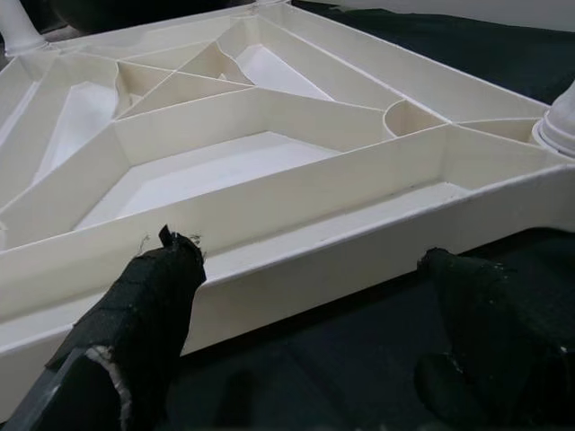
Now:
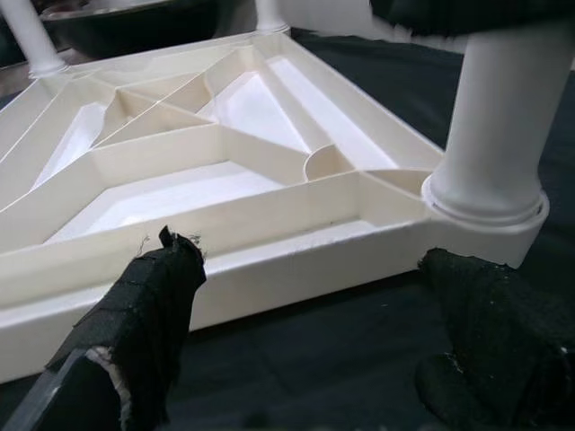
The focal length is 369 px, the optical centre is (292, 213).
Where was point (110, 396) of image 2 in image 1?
on the gripper
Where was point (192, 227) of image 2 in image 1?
hidden
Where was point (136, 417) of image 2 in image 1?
on the gripper
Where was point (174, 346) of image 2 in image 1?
on the gripper
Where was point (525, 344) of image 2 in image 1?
on the gripper
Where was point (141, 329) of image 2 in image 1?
on the gripper
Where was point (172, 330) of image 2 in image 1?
on the gripper
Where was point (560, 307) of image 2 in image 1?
on the gripper
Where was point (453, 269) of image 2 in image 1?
on the gripper
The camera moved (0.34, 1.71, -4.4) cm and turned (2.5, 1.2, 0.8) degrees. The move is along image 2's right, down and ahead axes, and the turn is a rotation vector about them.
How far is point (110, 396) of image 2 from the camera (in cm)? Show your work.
Same point in image 1: it moves with the camera, so can't triangulate
Depth by eye: about 5.9 cm
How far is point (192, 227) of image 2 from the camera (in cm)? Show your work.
Same point in image 1: hidden, so can't triangulate
Depth by eye: about 17.6 cm
